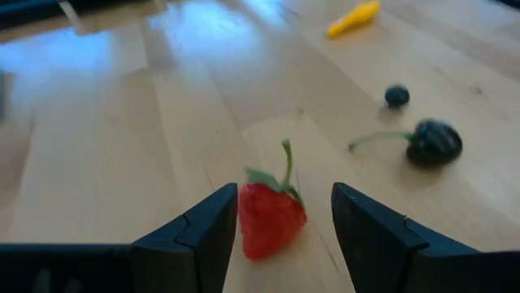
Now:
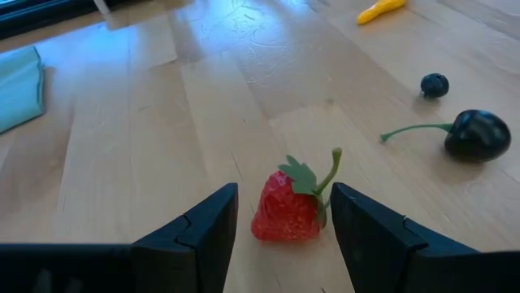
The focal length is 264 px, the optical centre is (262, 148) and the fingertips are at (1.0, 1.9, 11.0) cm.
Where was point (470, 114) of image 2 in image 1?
[427, 124]
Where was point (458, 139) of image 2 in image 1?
[418, 148]
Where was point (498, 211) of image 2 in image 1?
[454, 214]
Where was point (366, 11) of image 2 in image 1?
[335, 26]
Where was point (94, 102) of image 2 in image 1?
[58, 109]
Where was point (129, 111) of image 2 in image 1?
[96, 120]
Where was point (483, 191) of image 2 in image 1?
[441, 195]
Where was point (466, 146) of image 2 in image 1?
[425, 155]
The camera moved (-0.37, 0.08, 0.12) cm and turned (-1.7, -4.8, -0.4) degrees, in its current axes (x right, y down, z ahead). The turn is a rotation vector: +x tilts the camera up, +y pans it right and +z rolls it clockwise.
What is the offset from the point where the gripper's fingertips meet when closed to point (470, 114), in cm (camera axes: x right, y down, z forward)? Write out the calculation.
In image 1: (427, 124)
Lens distortion: small
Without the rotation = (427, 124) rotated by (1.7, 4.8, 0.4) degrees = (460, 116)
Parallax in x = 460 - 470 = -10 px
Pixels from centre = 460 - 262 = 198 px
Depth = (focal length × move right - pixels from centre × move ahead) / parallax = (264 × (-0.37) - 198 × 0.12) / (-10) = (-97.68 - 23.76) / (-10) = -121.44 / (-10) = 12.1 cm
Right of the camera = (x - centre x) × depth / focal length = (470 - 262) × 12.1 / 264 = 9.5 cm
Down from the camera = (y - centre y) × depth / focal length = (114 - 148) × 12.1 / 264 = -1.6 cm
From the fingertips = (right, down, depth) - fingertips = (9.5, -1.6, 12.1) - (1.0, 1.9, 11.0) = (8.5, -3.5, 1.1) cm
Is that point where the fingertips would close? no
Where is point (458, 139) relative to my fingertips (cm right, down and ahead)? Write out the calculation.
In image 1: (418, 148)
Lens distortion: small
Without the rotation = (418, 148) rotated by (1.7, 4.8, 0.4) degrees = (450, 141)
Parallax in x = 450 - 458 = -8 px, too small to triangulate
Depth ≈ 13.2 cm
Right of the camera ≈ 10.0 cm
Down from the camera ≈ -0.5 cm
From the fingertips = (right, down, depth) - fingertips = (10.0, -0.5, 13.2) - (1.0, 1.9, 11.0) = (9.0, -2.4, 2.2) cm
Is that point where the fingertips would close? no
